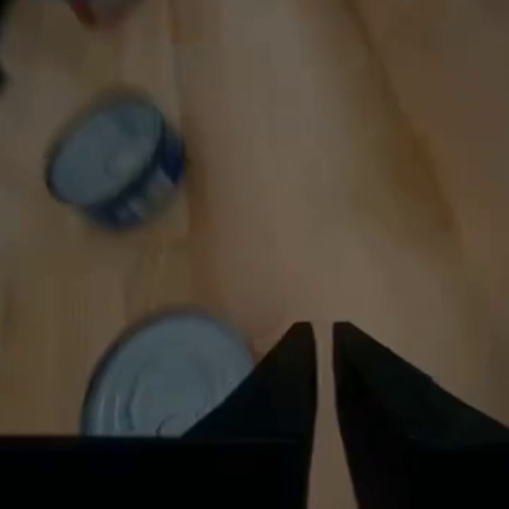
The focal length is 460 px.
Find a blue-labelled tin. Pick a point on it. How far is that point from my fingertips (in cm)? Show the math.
Where the fingertips would meet: pixel (325, 335), depth ≈ 10.9 cm
Blue-labelled tin: pixel (115, 161), depth ≈ 27.5 cm
Forward = object depth − fingertip depth = 27.5 − 10.9 = 16.6 cm
Right of the fingertips ≈ -11.0 cm
Down from the fingertips ≈ -7.6 cm
Distance = √(forward² + right² + down²) = √(16.6² + (-11.0)² + (-7.6)²) = 21.3 cm
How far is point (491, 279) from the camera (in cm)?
19.0
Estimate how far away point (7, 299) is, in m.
0.283
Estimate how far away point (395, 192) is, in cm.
22.6
